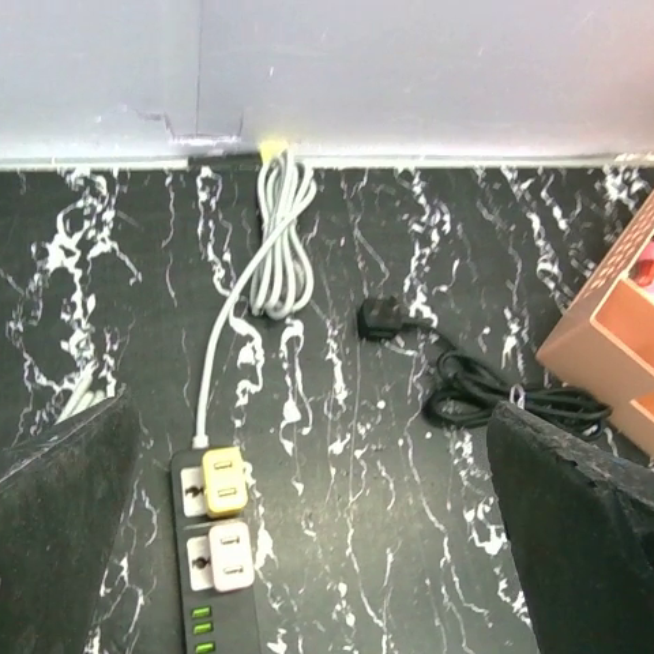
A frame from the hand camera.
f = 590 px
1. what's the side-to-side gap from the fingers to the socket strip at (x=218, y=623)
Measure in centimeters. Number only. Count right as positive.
-6.5
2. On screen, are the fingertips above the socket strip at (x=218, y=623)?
yes
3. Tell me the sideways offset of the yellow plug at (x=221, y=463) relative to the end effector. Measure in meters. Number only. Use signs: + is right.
-0.062
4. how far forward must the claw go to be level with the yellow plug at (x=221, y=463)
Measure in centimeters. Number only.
10.2
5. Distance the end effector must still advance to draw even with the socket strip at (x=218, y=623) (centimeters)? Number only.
2.1
